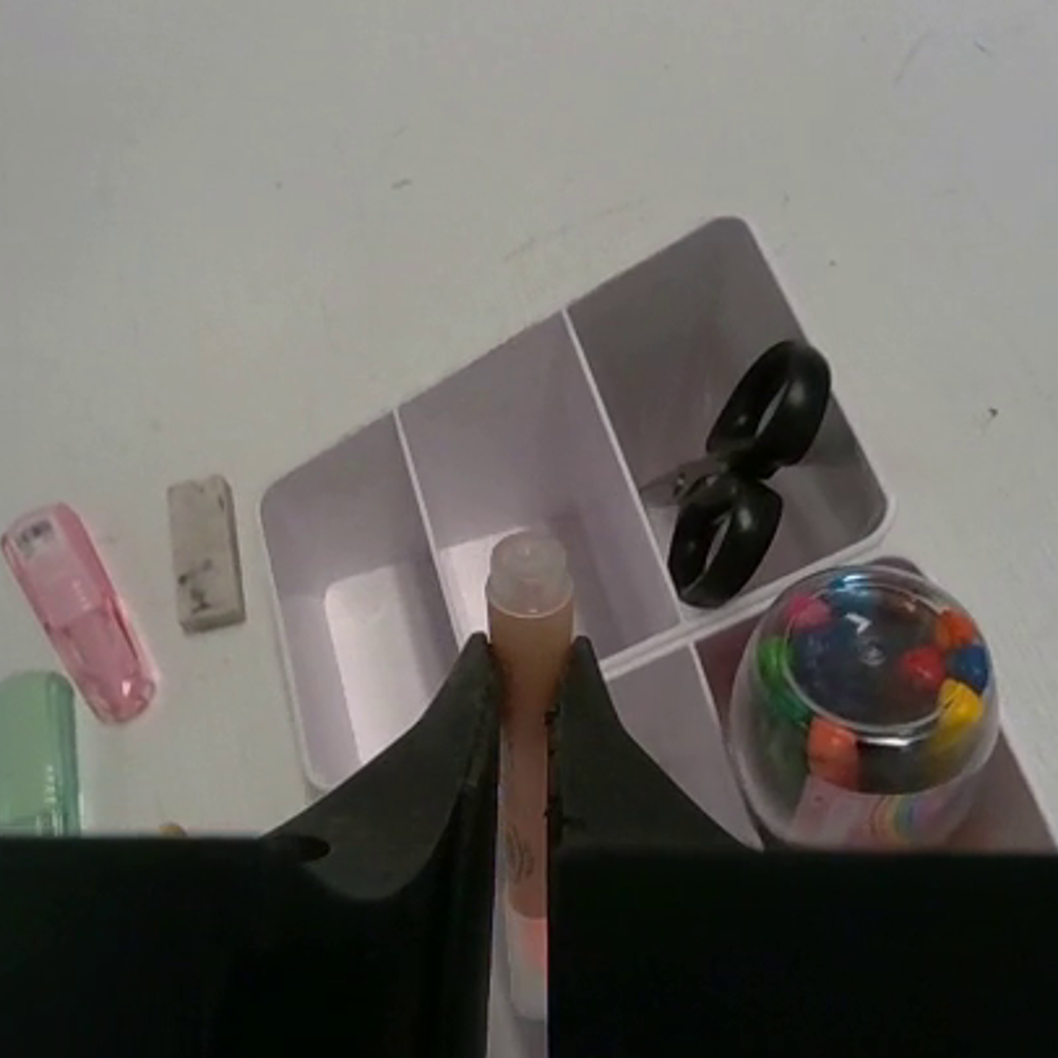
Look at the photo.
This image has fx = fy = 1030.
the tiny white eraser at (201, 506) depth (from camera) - 36.2 centimetres.
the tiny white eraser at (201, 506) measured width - 2.4 centimetres.
